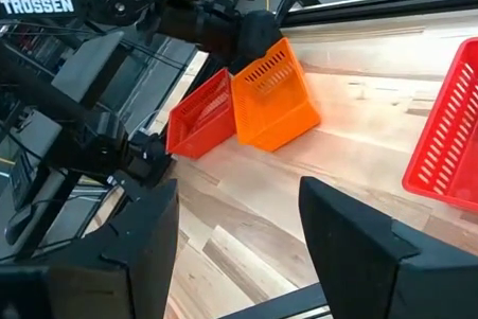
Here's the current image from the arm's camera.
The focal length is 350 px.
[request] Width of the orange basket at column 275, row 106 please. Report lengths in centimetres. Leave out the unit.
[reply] 12.0
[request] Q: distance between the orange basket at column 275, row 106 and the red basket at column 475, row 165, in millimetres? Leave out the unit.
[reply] 288
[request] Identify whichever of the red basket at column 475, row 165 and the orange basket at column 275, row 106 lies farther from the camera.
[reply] orange basket
